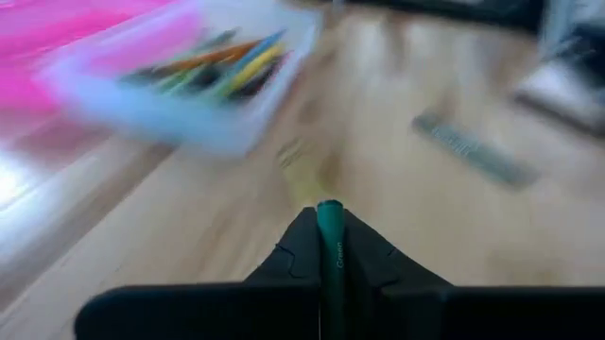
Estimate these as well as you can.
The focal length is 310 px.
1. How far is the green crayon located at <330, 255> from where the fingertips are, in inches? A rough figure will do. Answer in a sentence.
It's 1 inch.
